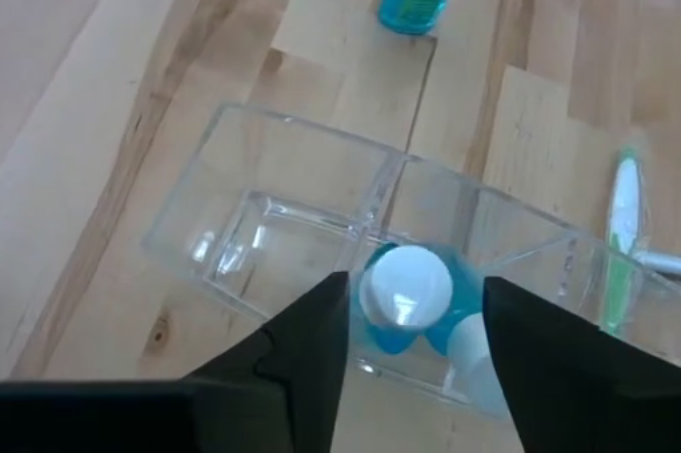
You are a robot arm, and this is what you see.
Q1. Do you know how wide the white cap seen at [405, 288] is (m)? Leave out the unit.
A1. 0.023

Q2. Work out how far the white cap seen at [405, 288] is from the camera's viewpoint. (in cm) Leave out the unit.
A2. 11.2

